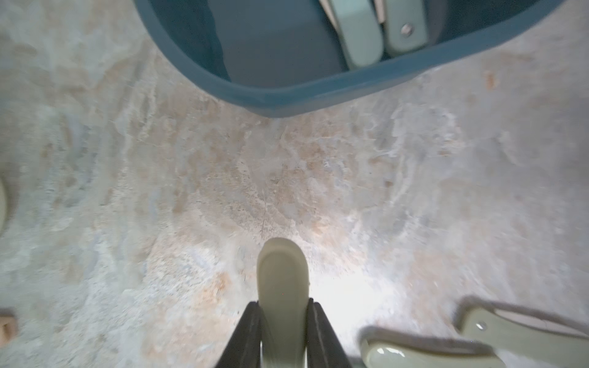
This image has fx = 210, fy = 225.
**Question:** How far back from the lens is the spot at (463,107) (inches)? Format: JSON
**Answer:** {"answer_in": 5.0}

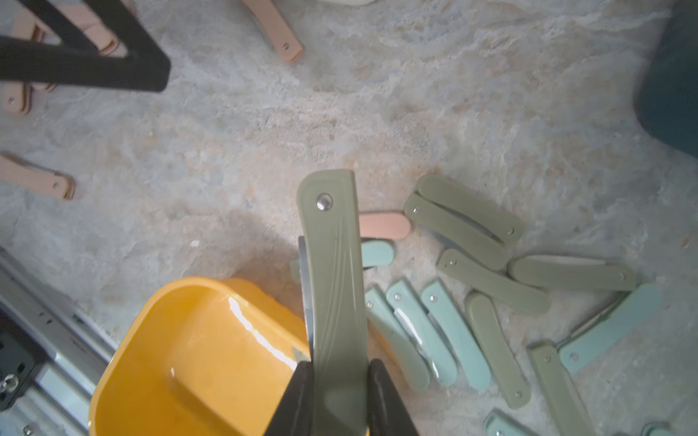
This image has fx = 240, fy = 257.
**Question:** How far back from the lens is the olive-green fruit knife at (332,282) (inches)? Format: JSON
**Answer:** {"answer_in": 3.4}

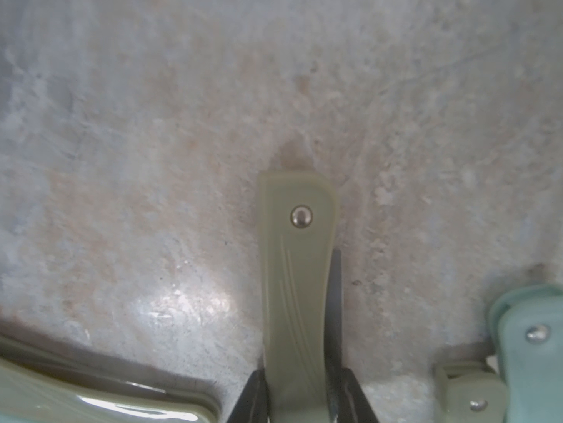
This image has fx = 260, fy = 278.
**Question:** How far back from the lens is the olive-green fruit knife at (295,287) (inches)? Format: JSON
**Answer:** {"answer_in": 2.9}

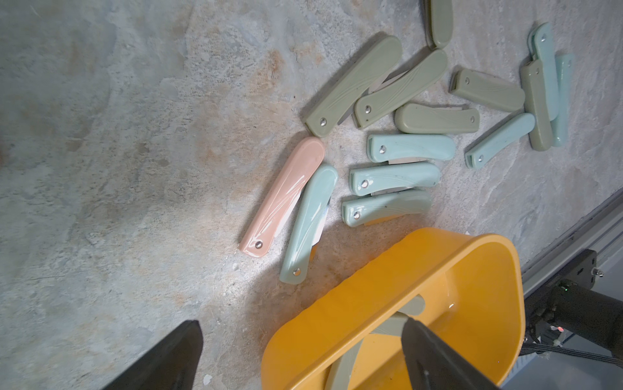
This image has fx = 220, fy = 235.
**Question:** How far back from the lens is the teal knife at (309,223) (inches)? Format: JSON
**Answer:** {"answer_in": 6.8}

